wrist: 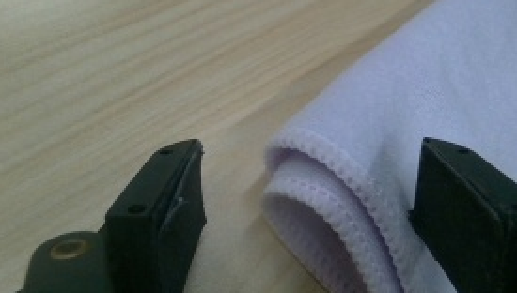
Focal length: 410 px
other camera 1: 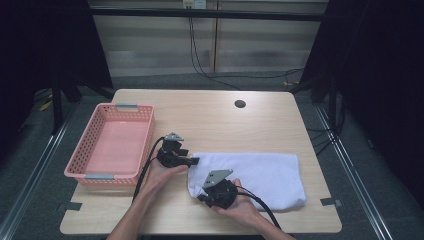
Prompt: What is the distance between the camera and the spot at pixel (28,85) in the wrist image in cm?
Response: About 12.4 cm.

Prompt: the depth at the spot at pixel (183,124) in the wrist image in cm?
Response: About 13.0 cm.

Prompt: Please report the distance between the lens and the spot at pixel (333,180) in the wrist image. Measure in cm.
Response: About 9.1 cm.

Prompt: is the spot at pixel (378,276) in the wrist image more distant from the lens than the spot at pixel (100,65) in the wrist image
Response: No.

